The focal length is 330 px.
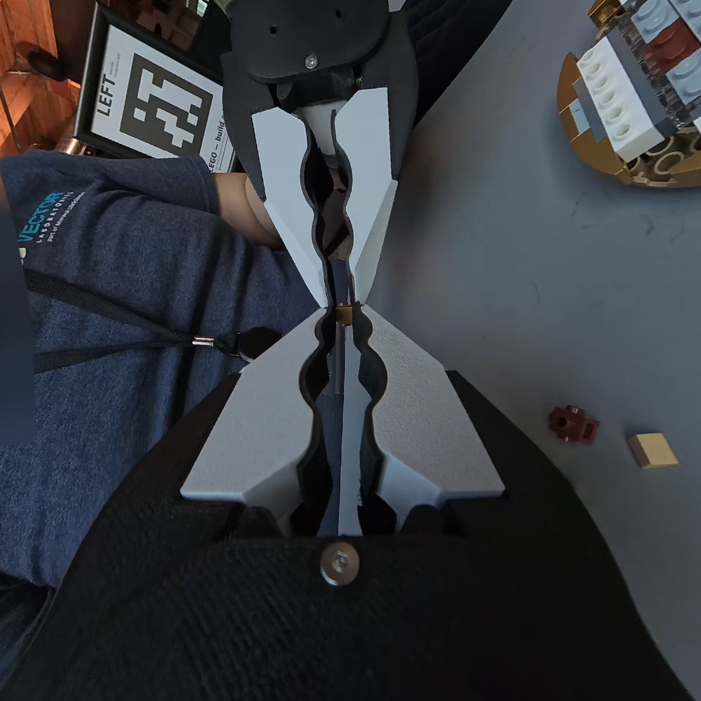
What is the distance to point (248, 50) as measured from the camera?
0.14 m

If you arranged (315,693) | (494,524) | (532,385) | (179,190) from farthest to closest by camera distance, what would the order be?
(179,190), (532,385), (494,524), (315,693)

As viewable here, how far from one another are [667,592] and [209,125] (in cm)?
93.8

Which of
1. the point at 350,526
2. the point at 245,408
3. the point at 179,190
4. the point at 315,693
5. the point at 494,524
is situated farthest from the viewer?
the point at 179,190

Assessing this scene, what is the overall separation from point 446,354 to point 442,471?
10.8 cm

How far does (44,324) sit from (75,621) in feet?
0.91

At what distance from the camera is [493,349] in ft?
0.48

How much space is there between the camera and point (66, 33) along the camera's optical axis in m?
3.91

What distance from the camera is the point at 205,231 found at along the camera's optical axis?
297 mm

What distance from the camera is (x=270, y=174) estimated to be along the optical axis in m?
0.15

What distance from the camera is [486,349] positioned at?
0.15m

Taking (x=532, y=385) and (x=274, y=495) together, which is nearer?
(x=274, y=495)

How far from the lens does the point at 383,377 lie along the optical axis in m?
0.09

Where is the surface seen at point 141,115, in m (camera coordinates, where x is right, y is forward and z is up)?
(-0.439, 0.659, 0.495)

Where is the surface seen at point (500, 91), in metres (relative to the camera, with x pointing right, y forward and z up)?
(0.082, 0.175, 0.142)

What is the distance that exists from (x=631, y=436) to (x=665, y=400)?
0.045 ft

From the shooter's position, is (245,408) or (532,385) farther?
(532,385)

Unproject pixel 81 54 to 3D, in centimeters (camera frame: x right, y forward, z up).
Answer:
(-357.3, 411.6, 392.2)

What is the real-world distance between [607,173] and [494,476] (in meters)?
0.10

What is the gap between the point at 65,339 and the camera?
24.2 centimetres

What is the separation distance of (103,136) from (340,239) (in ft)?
2.24

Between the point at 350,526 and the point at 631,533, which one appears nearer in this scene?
the point at 631,533

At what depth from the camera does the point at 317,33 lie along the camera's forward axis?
13.8cm
